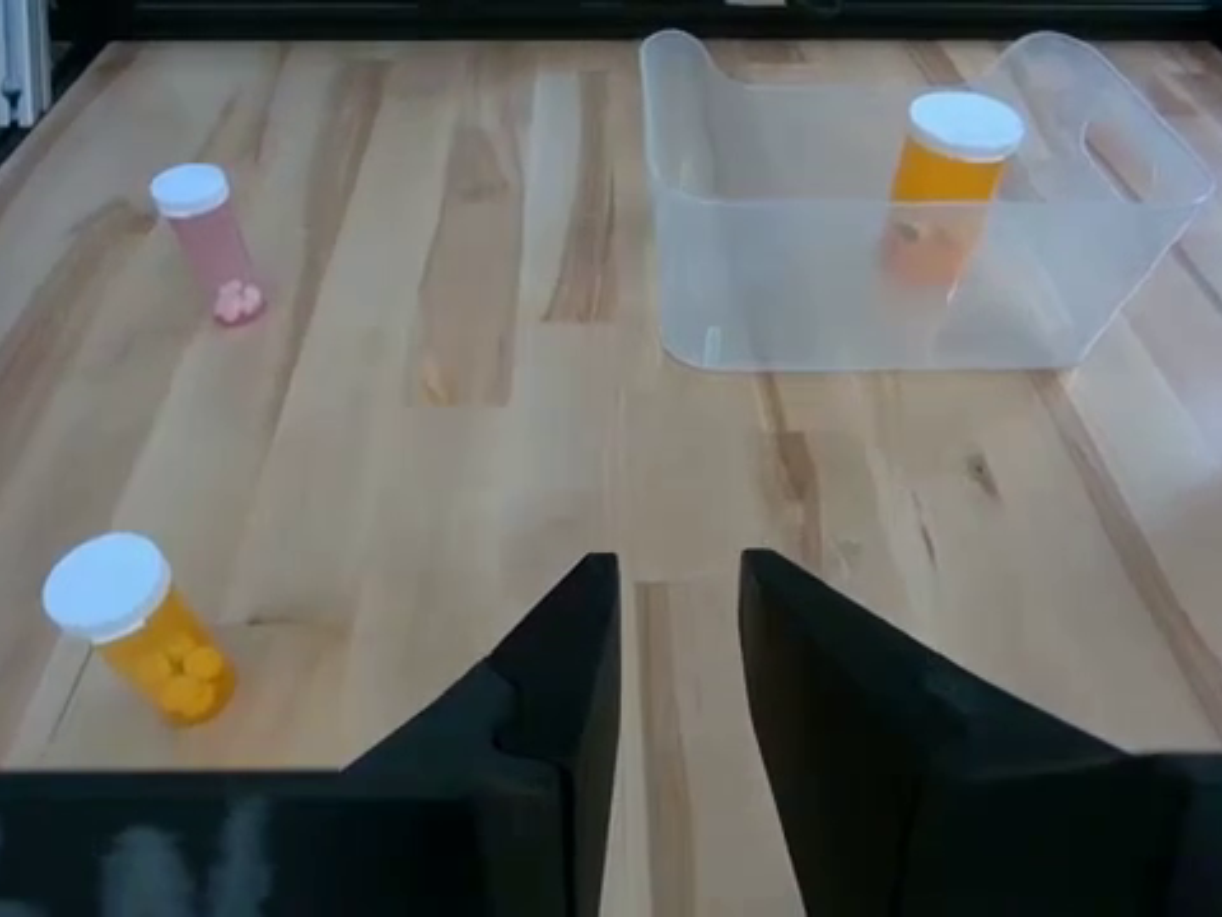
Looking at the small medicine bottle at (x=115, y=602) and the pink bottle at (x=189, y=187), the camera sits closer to the small medicine bottle.
